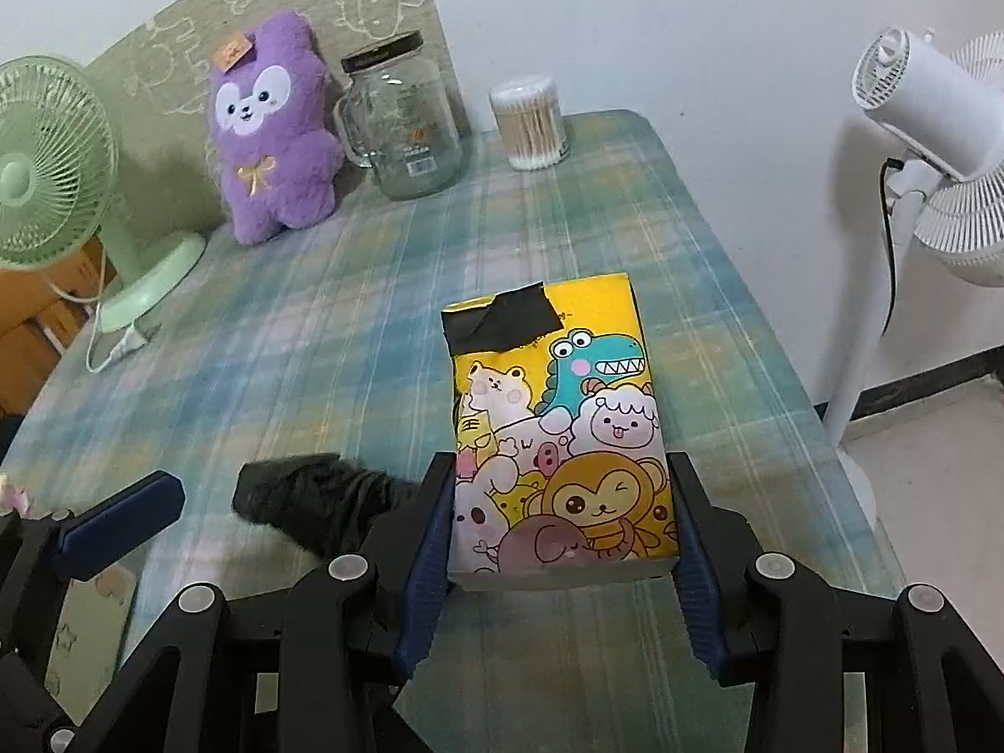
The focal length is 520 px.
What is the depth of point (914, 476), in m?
0.861
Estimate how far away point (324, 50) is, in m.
0.441
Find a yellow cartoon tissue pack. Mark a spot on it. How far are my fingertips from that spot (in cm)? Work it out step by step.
Where the fingertips would meet: pixel (564, 480), depth ~ 12.9 cm
Yellow cartoon tissue pack: pixel (562, 469), depth ~ 10.6 cm
Ahead = object depth - fingertip depth = 10.6 - 12.9 = -2.3 cm
Right of the fingertips ~ -0.1 cm
Down from the fingertips ~ -0.9 cm
Distance = sqrt(ahead**2 + right**2 + down**2) = sqrt((-2.3)**2 + (-0.1)**2 + (-0.9)**2) = 2.5 cm
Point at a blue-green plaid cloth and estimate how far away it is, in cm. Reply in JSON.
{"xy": [585, 722], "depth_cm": 13.3}
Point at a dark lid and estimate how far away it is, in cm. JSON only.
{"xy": [411, 40], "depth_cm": 36.2}
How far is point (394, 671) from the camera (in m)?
0.064
